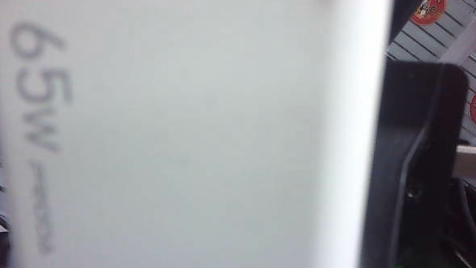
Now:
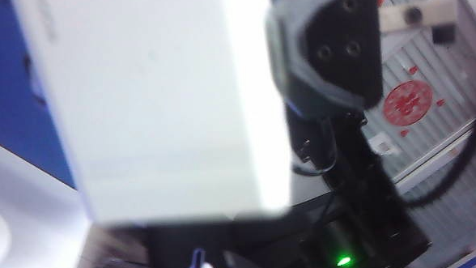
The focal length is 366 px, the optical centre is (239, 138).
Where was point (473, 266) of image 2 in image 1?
out of view
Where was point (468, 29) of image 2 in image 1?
out of view
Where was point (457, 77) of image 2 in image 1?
out of view
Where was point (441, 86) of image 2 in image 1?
out of view
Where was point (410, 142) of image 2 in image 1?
out of view
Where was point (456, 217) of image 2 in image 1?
out of view
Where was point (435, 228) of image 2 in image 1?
out of view
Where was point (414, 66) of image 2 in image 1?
out of view
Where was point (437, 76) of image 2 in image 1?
out of view
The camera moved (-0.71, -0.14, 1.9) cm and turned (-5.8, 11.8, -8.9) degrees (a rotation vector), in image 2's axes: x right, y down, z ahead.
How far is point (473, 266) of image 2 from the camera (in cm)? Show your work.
Match in image 1: out of view, so can't triangulate
Estimated depth ≈ 228.8 cm
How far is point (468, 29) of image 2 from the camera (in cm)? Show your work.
Match in image 1: out of view, so can't triangulate
Estimated depth ≈ 171.0 cm
